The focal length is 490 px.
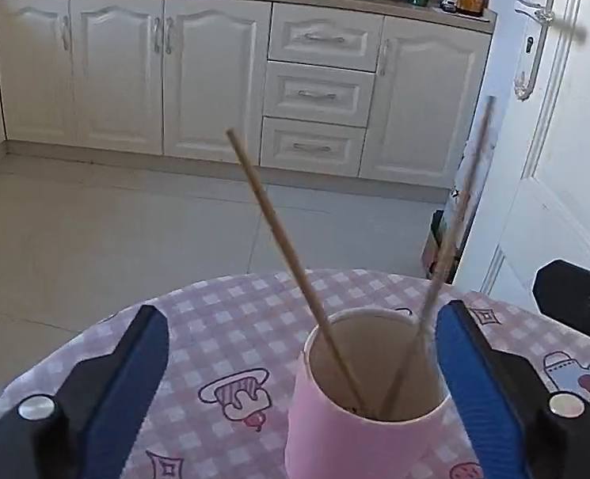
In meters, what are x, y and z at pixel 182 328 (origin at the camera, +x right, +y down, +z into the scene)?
(-0.090, 0.073, 0.386)

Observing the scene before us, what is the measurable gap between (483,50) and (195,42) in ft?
3.531

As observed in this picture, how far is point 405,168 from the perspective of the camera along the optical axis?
75.99 inches

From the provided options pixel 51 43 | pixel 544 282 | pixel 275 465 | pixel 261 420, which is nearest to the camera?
pixel 544 282

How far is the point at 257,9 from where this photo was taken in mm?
1601

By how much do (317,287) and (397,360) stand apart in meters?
0.185

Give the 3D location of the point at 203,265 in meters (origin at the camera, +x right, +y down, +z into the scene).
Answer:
(-0.288, 0.085, 1.540)

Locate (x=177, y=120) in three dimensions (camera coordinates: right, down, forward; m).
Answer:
(-0.472, -0.467, 1.872)

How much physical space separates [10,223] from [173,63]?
863mm

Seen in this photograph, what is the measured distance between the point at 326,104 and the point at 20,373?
1390 millimetres

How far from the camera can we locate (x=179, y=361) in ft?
1.176

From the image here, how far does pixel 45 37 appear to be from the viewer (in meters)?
1.673

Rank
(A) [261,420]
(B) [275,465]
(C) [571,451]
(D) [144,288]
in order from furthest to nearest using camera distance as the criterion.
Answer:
(D) [144,288] → (A) [261,420] → (B) [275,465] → (C) [571,451]

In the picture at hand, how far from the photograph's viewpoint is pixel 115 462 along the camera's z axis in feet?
0.277

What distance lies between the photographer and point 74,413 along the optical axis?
0.266ft

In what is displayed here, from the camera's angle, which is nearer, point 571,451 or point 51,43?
point 571,451

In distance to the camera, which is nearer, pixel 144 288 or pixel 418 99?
pixel 144 288

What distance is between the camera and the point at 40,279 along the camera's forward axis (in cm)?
137.9

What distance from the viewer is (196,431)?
310 millimetres

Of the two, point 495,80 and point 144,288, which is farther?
point 495,80

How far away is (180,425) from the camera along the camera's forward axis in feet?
1.023

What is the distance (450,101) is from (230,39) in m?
0.859

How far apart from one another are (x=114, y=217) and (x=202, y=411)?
4.919 feet
